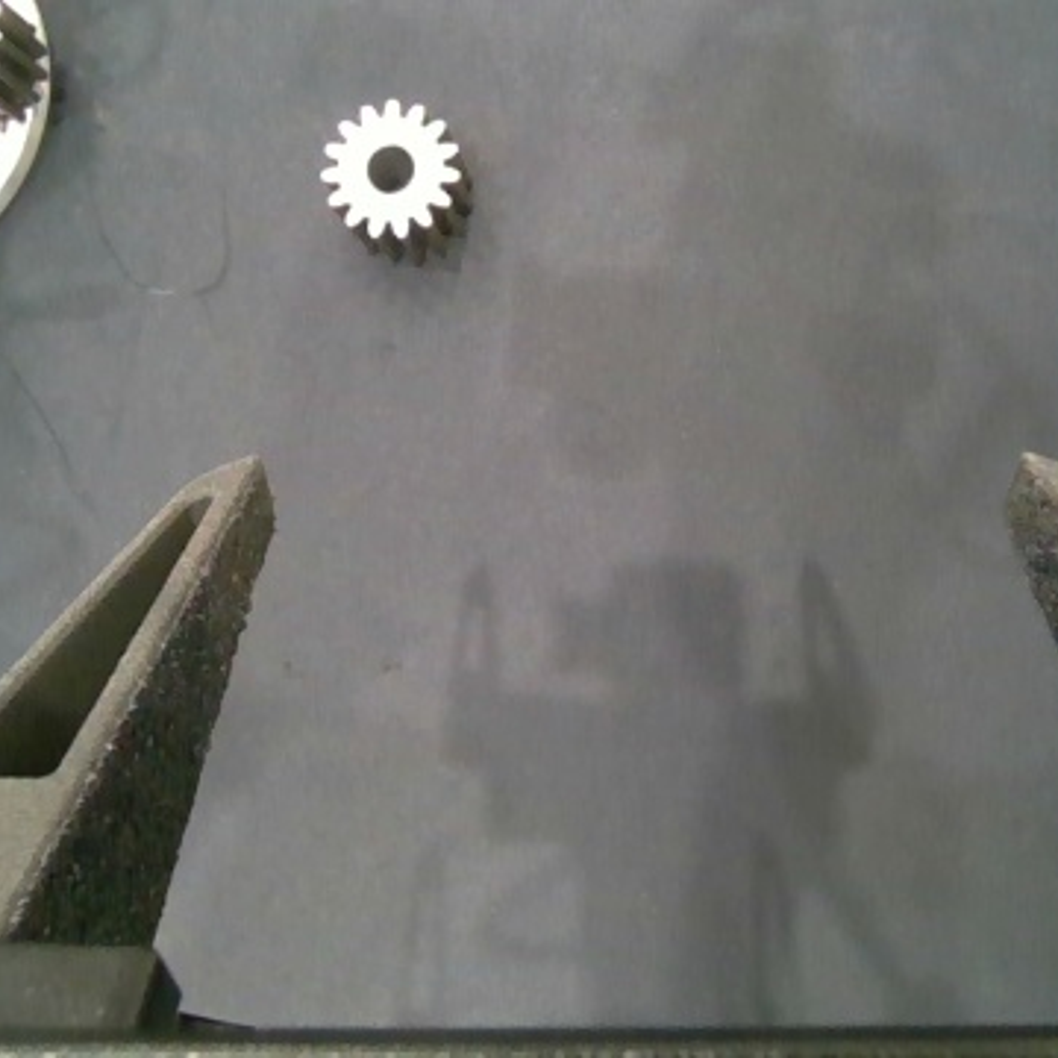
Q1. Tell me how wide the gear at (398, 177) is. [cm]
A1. 4.4cm

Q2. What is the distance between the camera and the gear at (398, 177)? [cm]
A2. 29.6cm

